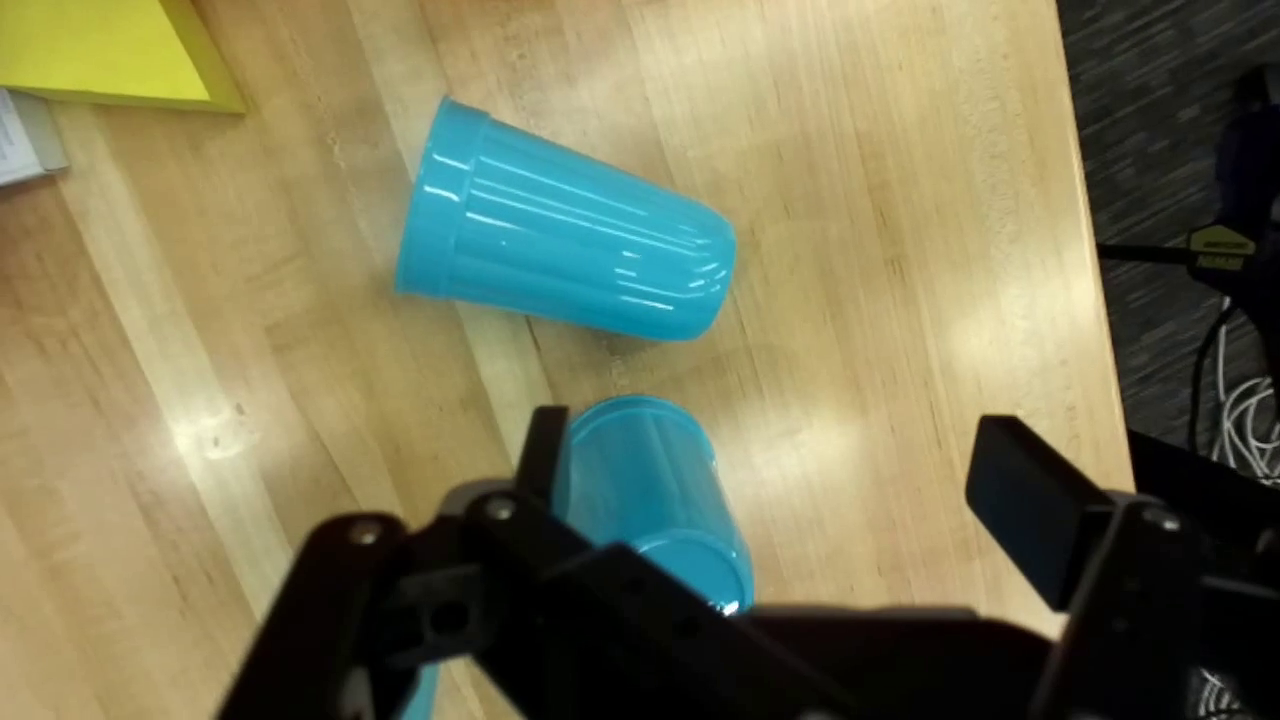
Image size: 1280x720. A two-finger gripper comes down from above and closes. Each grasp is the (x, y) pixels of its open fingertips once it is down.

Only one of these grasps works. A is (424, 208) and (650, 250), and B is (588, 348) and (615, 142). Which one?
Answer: B

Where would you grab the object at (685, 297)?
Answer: [[514, 339], [564, 115]]

